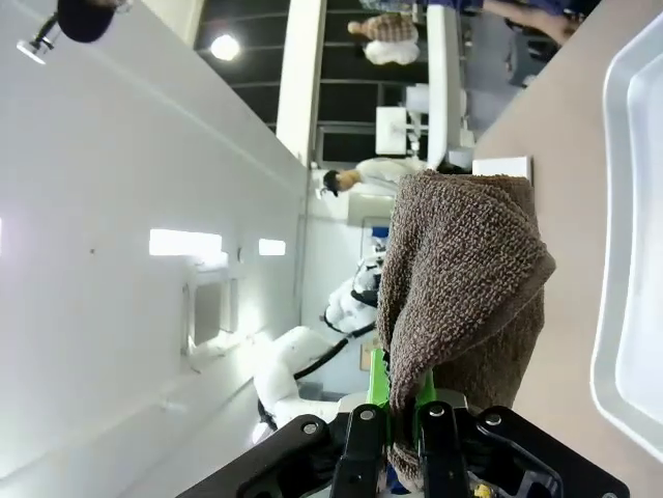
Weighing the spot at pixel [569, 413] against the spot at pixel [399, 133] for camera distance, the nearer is the spot at pixel [569, 413].
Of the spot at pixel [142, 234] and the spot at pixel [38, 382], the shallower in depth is the spot at pixel [38, 382].
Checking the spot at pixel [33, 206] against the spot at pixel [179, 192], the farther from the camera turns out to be the spot at pixel [179, 192].
